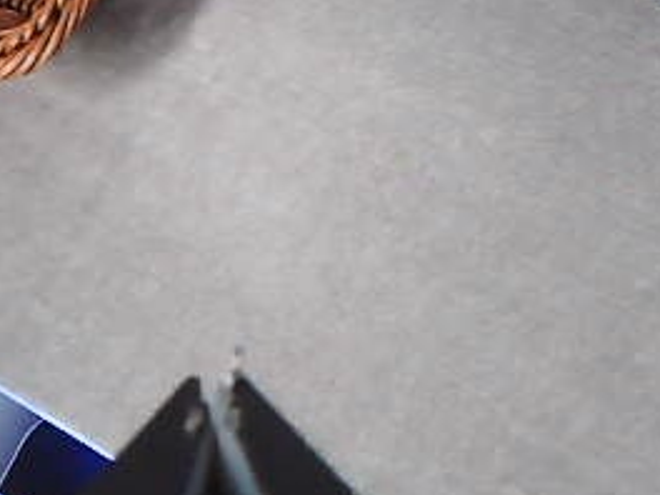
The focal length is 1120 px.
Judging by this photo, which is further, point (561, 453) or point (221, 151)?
point (221, 151)

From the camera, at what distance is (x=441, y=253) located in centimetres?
40.6

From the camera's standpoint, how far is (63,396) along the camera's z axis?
0.426 meters

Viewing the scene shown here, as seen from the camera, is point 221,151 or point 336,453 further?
point 221,151

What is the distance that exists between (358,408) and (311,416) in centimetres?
1.7

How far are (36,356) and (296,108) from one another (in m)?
0.139

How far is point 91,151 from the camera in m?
0.441

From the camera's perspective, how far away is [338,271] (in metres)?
0.412

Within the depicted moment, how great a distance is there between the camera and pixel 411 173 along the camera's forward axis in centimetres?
41.3

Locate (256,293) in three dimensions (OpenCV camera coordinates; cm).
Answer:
(-2.7, 1.7, 41.7)

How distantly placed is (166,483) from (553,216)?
0.314m

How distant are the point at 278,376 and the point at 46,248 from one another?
4.23 inches

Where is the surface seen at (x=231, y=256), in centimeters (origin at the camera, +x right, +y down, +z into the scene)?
(-3.7, 0.3, 42.2)

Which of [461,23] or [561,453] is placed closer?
[561,453]

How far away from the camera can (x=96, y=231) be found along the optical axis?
0.435 meters

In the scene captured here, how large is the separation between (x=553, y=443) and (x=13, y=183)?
0.228 metres

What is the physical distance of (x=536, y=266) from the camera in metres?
0.398

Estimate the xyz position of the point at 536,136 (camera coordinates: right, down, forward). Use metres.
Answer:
(0.072, -0.040, 0.405)

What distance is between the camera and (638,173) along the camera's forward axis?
39.6 cm

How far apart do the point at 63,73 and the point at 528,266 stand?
199 mm

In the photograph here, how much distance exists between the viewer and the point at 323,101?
0.424 meters
